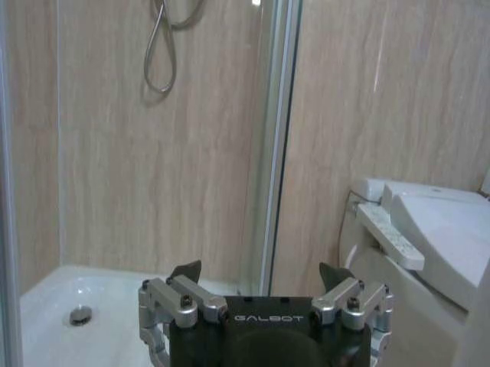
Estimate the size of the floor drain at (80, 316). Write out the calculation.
Real span ≈ 7.3 cm
Opposite edges: (70, 316), (91, 316)
Span in the image = 91 − 70 = 21 px
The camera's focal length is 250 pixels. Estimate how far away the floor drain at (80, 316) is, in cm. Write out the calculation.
Distance from the camera = focal length × real span ÷ span in the image = 250 × 7.3 ÷ 21 = 86.9 cm
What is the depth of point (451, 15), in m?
1.131
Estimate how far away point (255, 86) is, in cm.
107.6
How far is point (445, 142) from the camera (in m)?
1.194
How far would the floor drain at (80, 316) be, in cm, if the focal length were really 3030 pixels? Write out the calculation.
Distance from the camera = focal length × real span ÷ span in the image = 3030 × 7.3 ÷ 21 = 1053.3 cm
